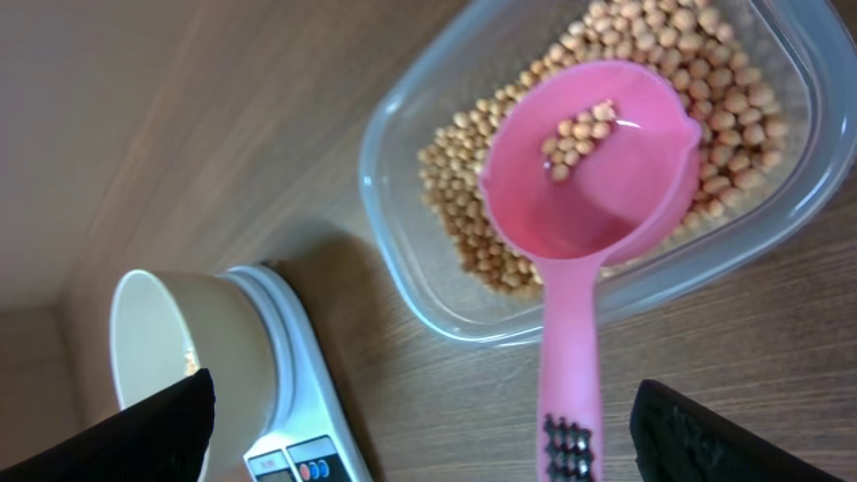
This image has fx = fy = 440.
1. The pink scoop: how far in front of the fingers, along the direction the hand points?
I'd say 89 millimetres.
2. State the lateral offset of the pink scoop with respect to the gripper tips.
From here, 63 millimetres to the right.
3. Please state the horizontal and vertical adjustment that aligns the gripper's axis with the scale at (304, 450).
The gripper should go 96 millimetres to the left and 224 millimetres down.
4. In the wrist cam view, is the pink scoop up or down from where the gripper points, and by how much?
Around 5 millimetres up, I think.
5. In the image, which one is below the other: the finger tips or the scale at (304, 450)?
In the image, the scale at (304, 450) is below the finger tips.
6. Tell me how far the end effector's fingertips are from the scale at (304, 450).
About 298 millimetres from the scale.
